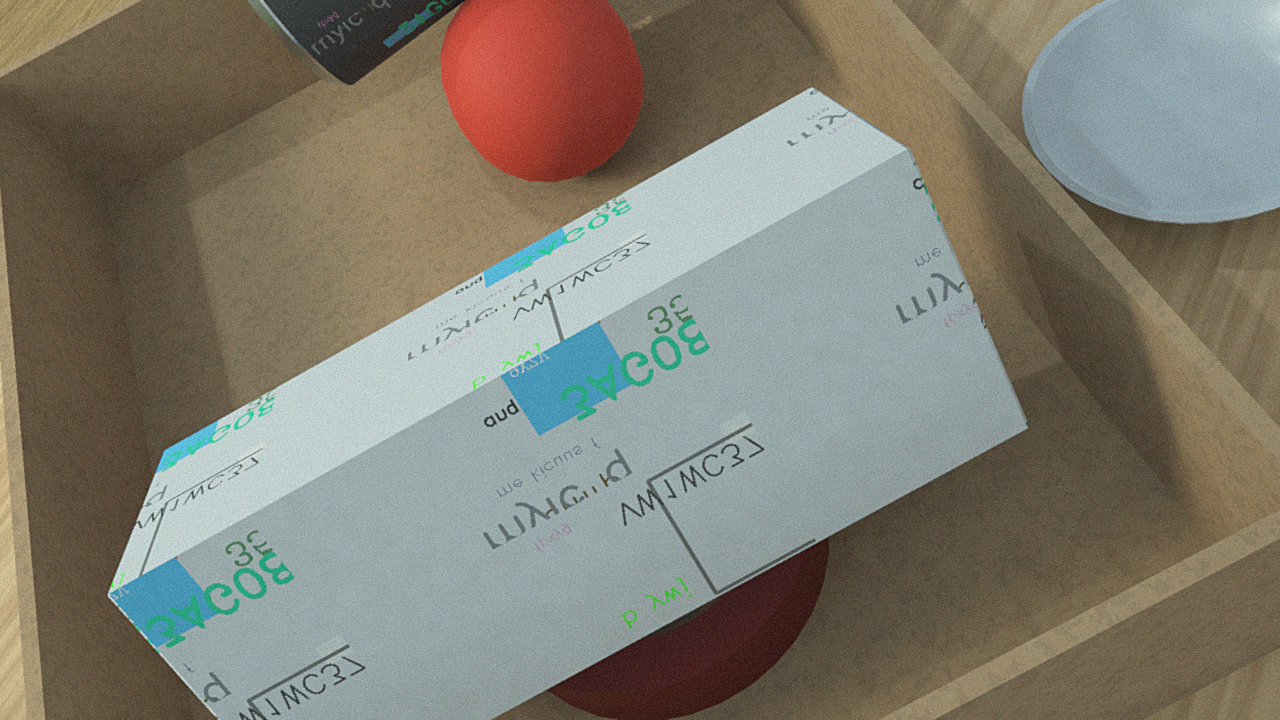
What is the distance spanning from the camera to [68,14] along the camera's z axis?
203.7 centimetres

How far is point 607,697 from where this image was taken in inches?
13.31

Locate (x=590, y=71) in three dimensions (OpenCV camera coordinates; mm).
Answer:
(-17, -97, 424)

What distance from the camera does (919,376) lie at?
0.290 metres

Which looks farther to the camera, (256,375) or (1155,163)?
(256,375)

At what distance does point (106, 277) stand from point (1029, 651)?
0.403 meters

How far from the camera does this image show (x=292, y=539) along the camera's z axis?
0.917ft

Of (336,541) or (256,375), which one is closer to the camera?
(336,541)

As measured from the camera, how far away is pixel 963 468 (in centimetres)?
36.5

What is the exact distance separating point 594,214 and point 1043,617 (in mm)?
160

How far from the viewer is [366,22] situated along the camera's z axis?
0.425 meters

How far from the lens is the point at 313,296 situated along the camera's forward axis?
1.595 ft

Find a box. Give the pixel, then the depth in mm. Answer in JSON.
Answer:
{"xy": [576, 439], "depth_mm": 282}

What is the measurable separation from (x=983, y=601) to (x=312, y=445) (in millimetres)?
182

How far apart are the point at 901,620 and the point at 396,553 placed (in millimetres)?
144

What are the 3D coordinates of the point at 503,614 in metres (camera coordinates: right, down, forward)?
(-0.032, 0.060, 0.296)

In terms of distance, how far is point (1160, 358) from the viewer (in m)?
0.299

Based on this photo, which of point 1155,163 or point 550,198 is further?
point 550,198
